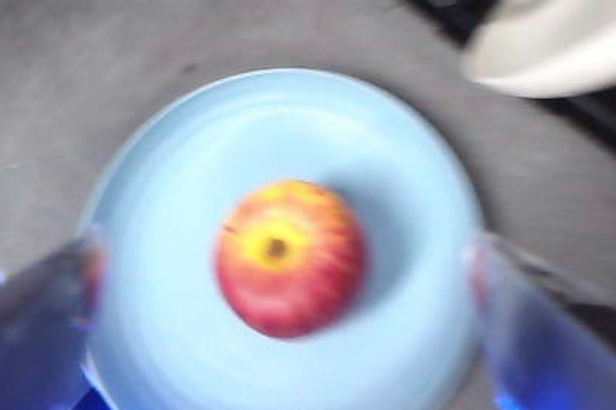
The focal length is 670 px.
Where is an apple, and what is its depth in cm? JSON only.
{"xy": [288, 252], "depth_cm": 28.2}
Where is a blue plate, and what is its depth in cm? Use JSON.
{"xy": [196, 382], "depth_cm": 33.1}
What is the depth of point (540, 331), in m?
0.088
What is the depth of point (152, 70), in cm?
39.5
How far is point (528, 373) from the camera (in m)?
0.089
